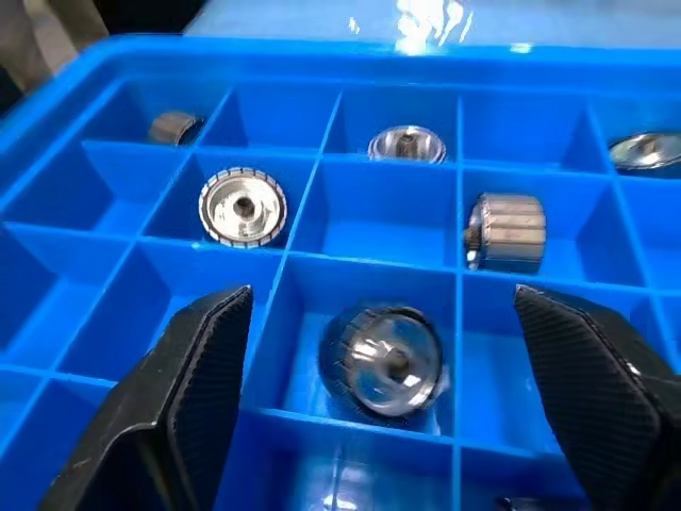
Prompt: Estimate depth: the point at [162, 235]. Use millimetres. Number only.
Response: 152

Prompt: Estimate depth: the point at [567, 429]. Use millimetres. Number only.
Response: 80

Prompt: Estimate depth: the point at [648, 143]. Use millimetres. Number only.
Response: 160

Prompt: Estimate depth: the point at [620, 353]. Use millimetres. Number only.
Response: 67

Prompt: Estimate depth: the point at [241, 197]. Use millimetres. Number only.
Response: 160

